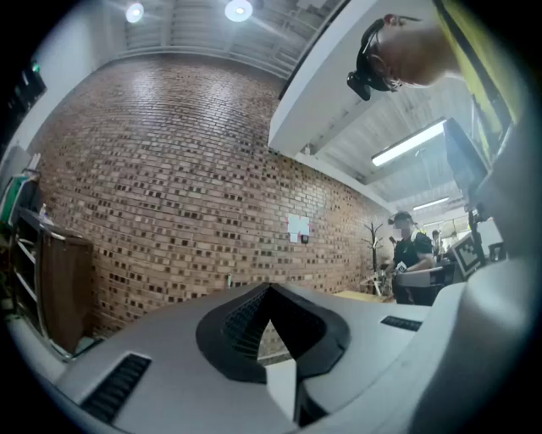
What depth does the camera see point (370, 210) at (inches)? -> about 92.3 inches
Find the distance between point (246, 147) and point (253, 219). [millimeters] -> about 882 millimeters
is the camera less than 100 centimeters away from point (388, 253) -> no
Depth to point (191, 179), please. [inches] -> about 41.6 inches
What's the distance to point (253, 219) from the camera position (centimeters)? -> about 122.9 centimeters
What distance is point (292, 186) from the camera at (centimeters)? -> about 153.0 centimeters
